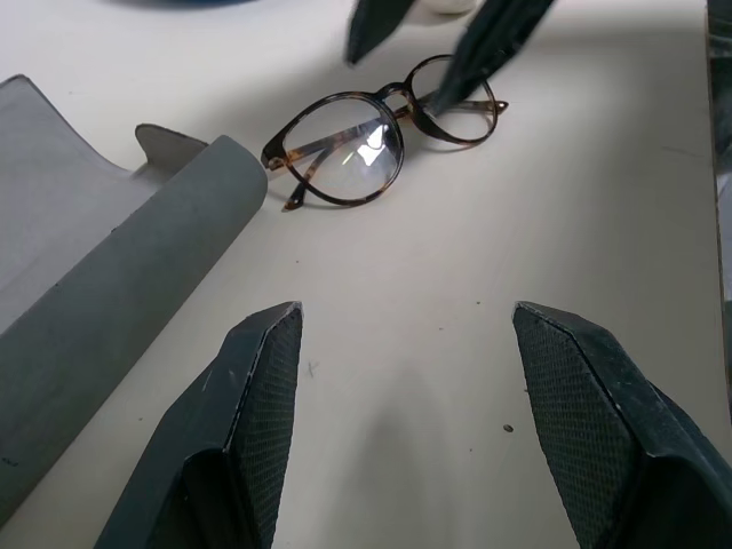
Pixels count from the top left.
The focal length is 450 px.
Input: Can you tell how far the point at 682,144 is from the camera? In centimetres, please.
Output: roughly 20.8 cm
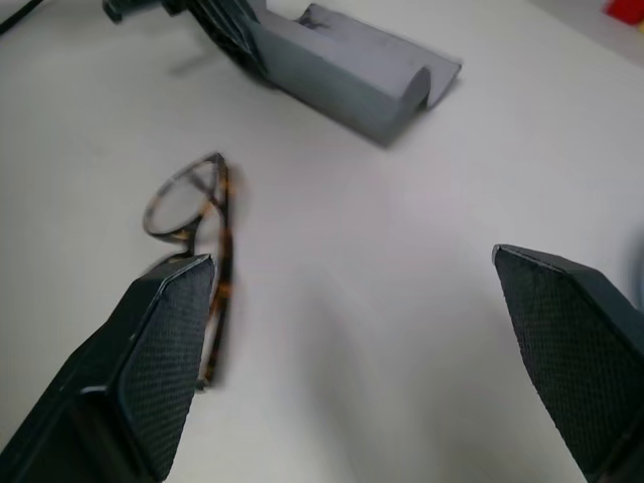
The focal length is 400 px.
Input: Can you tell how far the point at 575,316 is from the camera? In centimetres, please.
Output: roughly 7.0 cm
